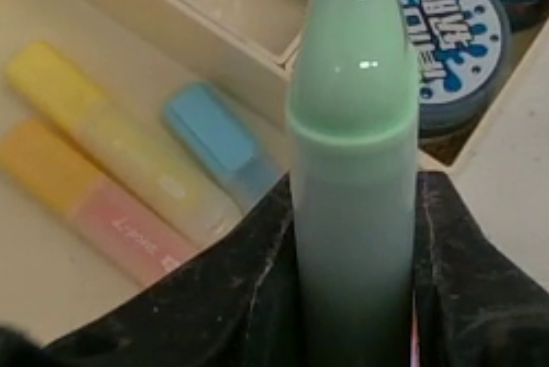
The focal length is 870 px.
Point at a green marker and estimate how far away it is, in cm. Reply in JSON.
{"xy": [352, 104], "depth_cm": 9.1}
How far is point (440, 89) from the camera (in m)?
0.319
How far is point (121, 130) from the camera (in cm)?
35.9
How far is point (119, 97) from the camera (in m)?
0.377
